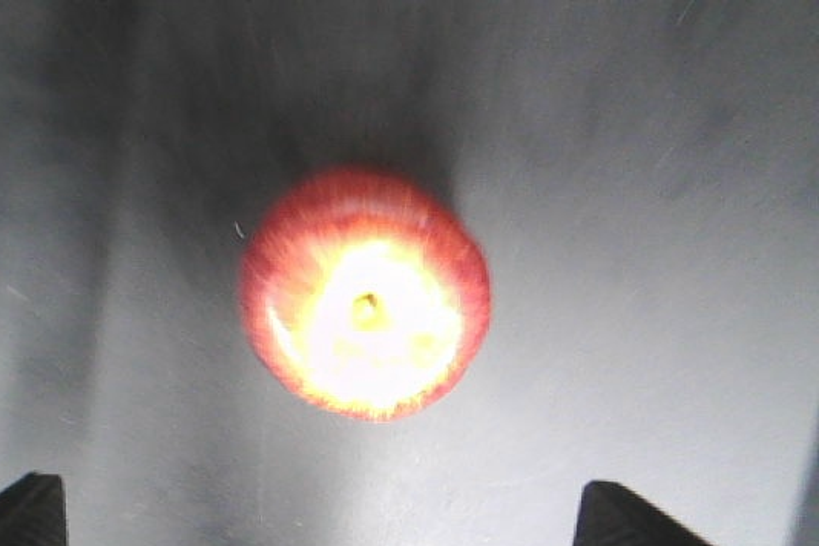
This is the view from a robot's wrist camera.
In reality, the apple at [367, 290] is 0.07 m wide.
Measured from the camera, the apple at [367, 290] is 0.21 m away.
